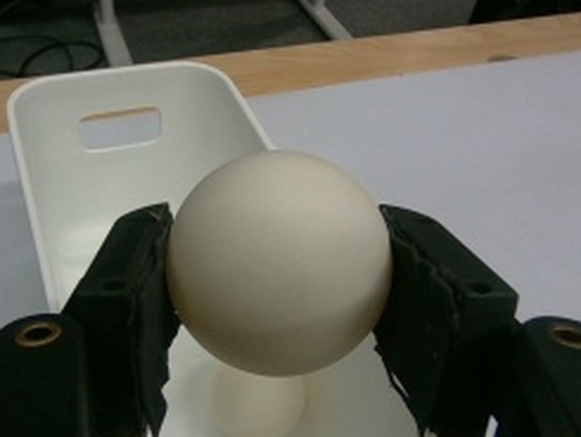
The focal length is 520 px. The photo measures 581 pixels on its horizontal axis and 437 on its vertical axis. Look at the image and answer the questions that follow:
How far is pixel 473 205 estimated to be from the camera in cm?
35.6

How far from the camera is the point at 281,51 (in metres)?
0.498

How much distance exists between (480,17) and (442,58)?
123.0cm

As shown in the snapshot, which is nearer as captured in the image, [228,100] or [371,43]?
[228,100]

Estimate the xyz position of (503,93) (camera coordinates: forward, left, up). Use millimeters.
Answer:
(465, -178, 105)

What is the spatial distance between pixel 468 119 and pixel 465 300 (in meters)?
0.381

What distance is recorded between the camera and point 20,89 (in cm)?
21.1

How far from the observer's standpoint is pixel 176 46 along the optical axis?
167.1cm

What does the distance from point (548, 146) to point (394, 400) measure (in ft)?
1.063

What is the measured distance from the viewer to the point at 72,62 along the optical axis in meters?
1.525

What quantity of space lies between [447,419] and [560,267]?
0.284m

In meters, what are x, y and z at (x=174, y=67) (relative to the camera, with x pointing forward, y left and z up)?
(0.240, 0.055, 0.071)

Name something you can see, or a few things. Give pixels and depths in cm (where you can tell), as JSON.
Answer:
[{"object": "long white bin", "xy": [67, 169], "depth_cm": 25.0}, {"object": "cream ball", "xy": [276, 260]}]

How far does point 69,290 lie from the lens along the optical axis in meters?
0.249

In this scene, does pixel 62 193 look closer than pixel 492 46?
Yes

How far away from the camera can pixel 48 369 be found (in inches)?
2.37

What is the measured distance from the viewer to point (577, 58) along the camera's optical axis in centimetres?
53.3

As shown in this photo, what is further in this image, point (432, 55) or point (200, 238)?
point (432, 55)
